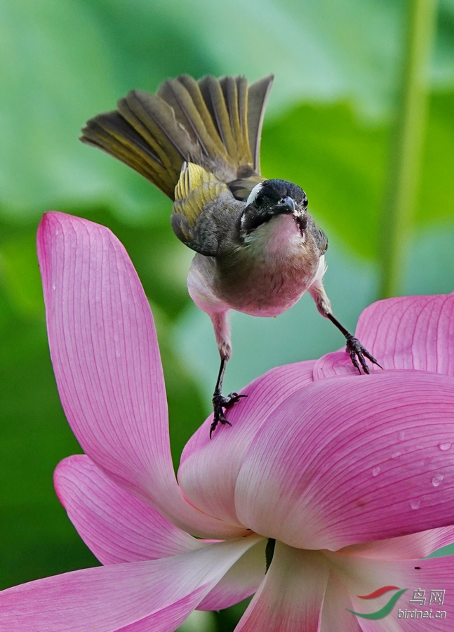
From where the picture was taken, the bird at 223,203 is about 51.6 cm away.
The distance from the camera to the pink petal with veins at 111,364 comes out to 40.6 cm.
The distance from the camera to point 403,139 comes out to 62.1 cm.
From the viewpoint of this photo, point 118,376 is 40.5 cm away.
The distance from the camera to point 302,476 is 38.2 cm.
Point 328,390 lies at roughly 38.1 cm from the camera.
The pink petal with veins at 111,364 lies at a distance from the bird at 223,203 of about 13.2 cm.
